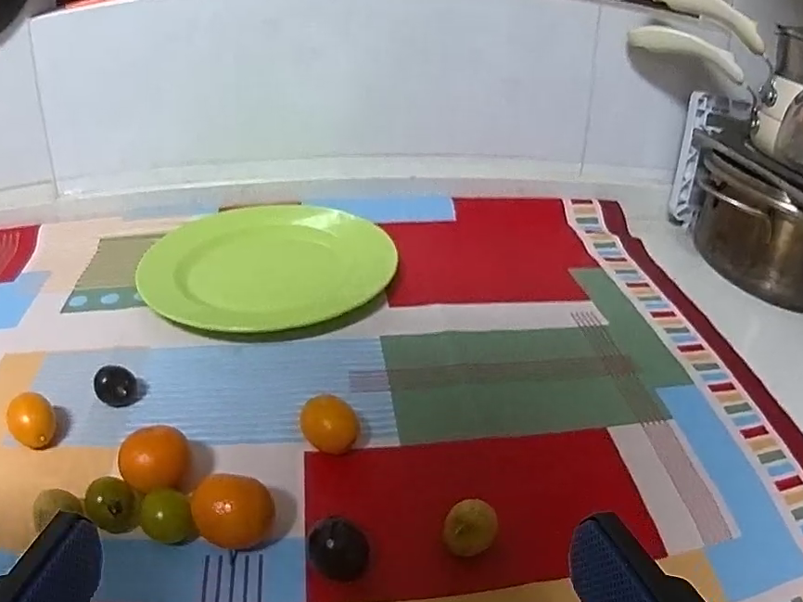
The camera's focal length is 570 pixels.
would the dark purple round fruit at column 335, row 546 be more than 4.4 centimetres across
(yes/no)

No.

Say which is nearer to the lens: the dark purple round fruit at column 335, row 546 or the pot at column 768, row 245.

The dark purple round fruit.

